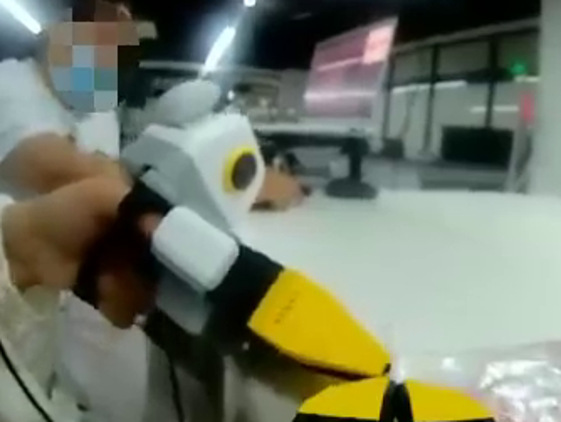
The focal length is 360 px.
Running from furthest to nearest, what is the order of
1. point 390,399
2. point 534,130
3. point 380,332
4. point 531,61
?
point 531,61
point 534,130
point 380,332
point 390,399

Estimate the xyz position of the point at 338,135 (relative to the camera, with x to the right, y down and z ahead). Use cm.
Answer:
(10.7, -14.4, 66.2)

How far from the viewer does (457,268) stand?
0.291m

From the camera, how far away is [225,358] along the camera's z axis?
0.163 meters

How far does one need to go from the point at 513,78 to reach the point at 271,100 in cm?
292.2

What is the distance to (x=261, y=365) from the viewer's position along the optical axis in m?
0.159

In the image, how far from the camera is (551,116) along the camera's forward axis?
212.8 centimetres

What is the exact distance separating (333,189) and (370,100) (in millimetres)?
205

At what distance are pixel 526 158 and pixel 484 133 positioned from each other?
19.80 inches

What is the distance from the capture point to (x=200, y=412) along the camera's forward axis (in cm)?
12.7

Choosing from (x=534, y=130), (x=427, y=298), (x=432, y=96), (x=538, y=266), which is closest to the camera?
(x=427, y=298)

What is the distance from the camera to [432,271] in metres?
0.284

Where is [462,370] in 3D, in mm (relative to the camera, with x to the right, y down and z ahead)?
(86, 81, 148)

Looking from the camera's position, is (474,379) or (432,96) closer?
(474,379)

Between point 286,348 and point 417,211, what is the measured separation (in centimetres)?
49.3

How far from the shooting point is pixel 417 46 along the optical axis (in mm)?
4132

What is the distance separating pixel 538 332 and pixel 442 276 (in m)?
0.107

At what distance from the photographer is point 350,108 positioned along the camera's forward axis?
2.450 ft

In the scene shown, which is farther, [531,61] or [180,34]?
[180,34]

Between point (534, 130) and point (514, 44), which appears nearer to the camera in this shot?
point (534, 130)

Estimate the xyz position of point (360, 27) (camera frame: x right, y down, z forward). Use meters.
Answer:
(0.165, -0.436, 0.754)

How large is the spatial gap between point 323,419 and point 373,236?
325 millimetres

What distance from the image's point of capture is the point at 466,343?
0.171 metres
